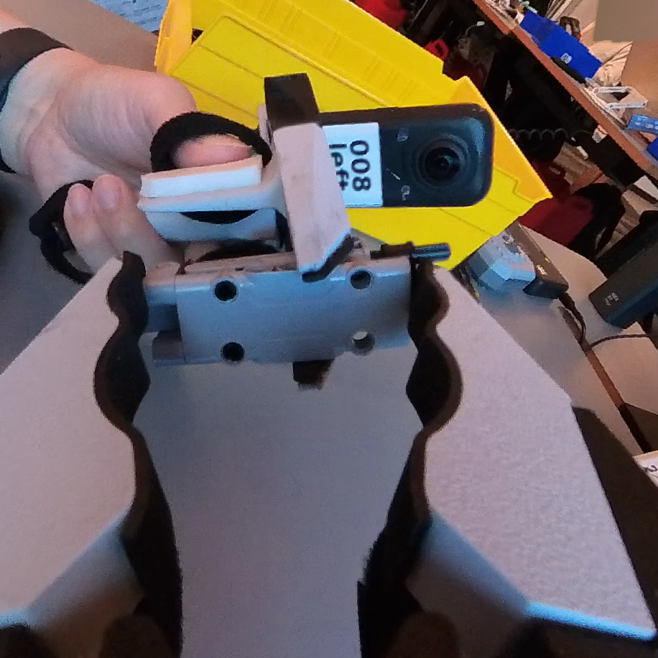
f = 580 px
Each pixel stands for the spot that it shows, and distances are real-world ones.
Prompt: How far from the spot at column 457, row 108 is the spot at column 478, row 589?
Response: About 22.8 centimeters.

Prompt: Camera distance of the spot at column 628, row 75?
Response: About 244.1 centimeters.

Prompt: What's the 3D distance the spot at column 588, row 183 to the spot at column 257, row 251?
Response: About 340.5 centimeters.

